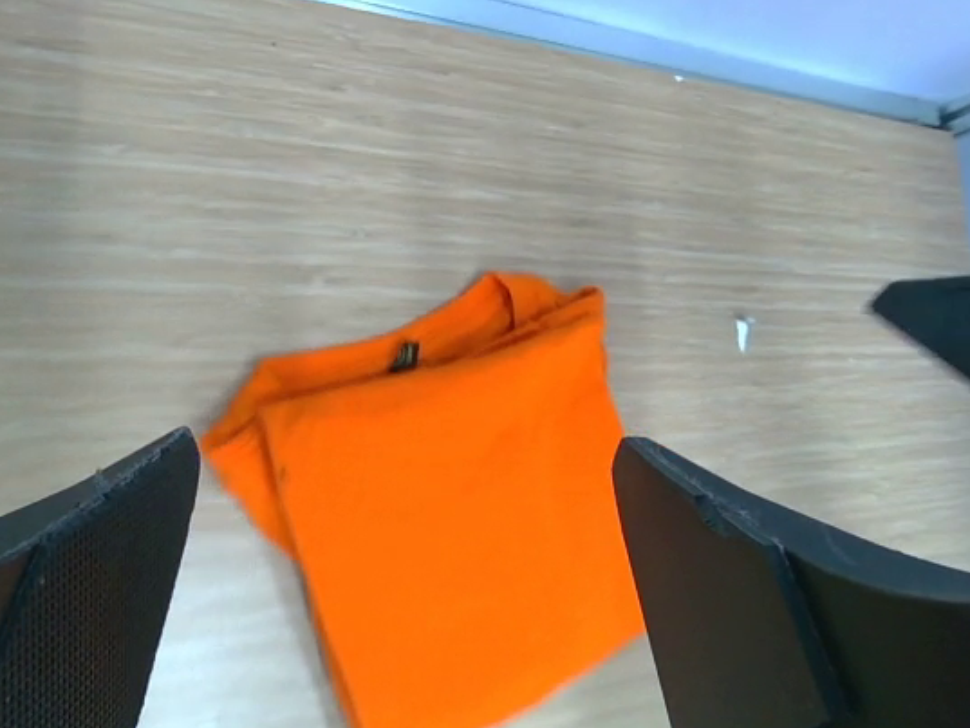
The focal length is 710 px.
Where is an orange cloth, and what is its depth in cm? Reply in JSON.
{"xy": [436, 494], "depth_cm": 37.1}
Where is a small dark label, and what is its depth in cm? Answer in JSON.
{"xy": [409, 353], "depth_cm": 38.4}
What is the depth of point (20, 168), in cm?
32.9
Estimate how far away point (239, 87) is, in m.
0.38
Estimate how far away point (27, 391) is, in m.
0.32
